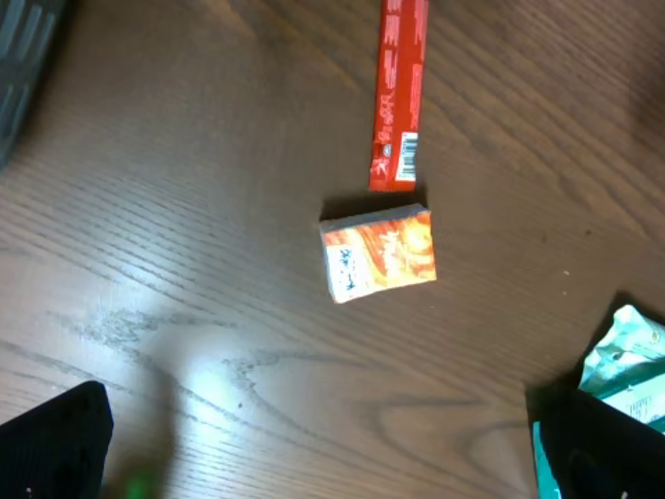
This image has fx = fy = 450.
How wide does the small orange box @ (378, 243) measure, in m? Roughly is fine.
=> ~0.07 metres
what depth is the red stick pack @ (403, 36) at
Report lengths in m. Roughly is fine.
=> ~0.28 metres
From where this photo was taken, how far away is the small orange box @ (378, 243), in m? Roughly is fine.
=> ~0.29 metres
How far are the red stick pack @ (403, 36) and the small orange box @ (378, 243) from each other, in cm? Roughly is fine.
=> ~13 centimetres
